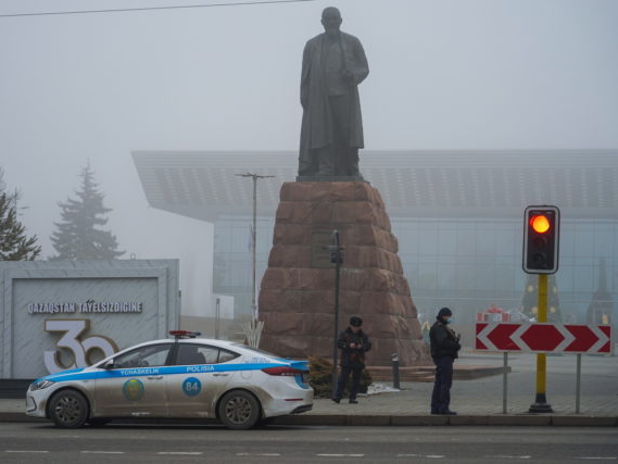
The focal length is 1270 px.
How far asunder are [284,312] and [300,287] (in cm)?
70

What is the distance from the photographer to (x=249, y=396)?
57.5 feet

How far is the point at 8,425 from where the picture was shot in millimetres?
19292

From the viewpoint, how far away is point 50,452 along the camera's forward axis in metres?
13.9

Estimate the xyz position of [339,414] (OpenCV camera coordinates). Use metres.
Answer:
(0.46, 2.77, 19.32)

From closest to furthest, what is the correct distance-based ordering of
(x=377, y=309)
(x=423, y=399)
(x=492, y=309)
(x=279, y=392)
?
(x=279, y=392)
(x=423, y=399)
(x=377, y=309)
(x=492, y=309)

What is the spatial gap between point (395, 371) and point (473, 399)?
2.81 metres

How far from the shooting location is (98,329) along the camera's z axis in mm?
24346

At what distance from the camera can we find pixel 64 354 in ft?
80.9

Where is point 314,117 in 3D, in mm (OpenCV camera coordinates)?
(134, -2824, 31457)

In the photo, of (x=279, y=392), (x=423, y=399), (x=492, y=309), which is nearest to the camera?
(x=279, y=392)

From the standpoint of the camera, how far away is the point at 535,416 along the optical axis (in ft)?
60.7

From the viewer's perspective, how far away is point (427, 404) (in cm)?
2177

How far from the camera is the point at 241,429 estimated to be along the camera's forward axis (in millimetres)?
17444

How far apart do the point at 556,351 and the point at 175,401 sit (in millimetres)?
5819

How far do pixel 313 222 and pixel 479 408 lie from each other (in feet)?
33.1

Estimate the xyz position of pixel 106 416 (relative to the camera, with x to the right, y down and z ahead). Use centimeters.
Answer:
(-287, 263, 1803)

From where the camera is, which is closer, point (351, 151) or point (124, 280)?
point (124, 280)

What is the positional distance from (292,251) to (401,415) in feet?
37.4

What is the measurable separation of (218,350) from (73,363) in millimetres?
7294

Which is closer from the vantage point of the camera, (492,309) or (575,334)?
(575,334)

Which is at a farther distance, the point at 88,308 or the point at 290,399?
the point at 88,308

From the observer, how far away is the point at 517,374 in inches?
1495
